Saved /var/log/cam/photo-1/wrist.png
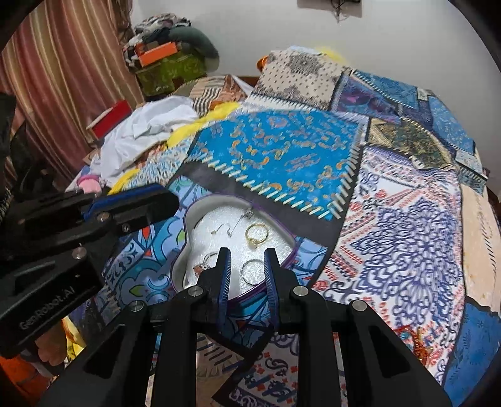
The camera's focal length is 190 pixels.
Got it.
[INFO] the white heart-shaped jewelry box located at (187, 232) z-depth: 161 millimeters
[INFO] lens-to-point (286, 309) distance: 70 millimeters
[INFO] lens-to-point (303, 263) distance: 161 millimeters
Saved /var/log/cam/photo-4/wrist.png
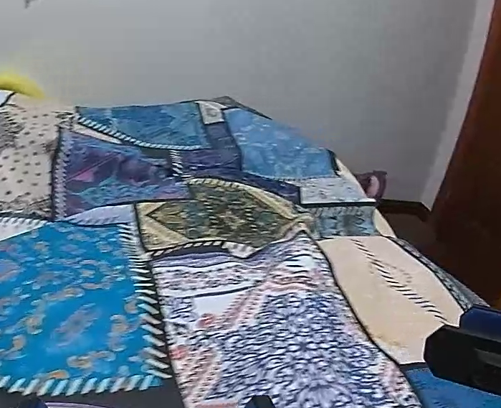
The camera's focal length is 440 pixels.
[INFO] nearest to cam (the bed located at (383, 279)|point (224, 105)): The bed located at (383, 279)
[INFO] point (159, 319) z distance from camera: 331 millimeters
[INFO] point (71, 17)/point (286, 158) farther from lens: Point (71, 17)
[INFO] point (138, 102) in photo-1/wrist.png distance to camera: 1342 millimeters
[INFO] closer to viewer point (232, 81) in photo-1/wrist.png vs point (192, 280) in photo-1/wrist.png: Point (192, 280) in photo-1/wrist.png
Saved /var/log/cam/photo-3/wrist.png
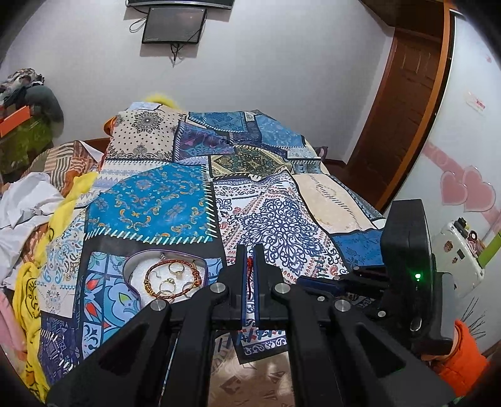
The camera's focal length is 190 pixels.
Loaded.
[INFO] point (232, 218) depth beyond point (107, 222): 90 millimeters
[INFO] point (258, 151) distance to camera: 566 millimeters
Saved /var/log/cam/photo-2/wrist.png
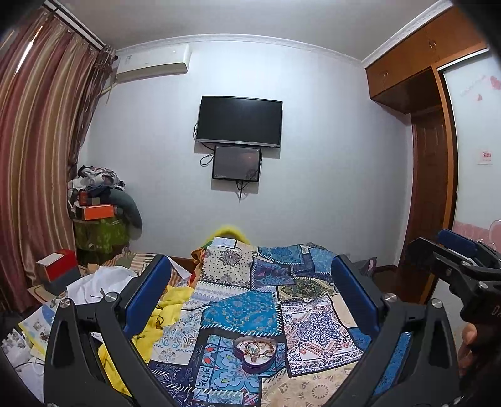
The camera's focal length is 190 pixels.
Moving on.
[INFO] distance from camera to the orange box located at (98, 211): 1156 millimeters
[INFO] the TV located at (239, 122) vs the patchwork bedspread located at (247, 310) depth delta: 1049 millimeters
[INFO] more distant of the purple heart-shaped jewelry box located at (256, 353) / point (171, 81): Point (171, 81)
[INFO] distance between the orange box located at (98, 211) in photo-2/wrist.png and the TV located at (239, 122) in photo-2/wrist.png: 1391 millimeters
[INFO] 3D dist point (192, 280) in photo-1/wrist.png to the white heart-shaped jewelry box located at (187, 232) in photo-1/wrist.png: 43 millimeters
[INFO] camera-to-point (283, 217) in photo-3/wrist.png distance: 278 millimeters
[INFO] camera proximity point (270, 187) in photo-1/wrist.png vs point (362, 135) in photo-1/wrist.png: Point (270, 187) in photo-1/wrist.png
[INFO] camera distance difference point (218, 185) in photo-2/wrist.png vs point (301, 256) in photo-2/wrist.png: 640 millimeters
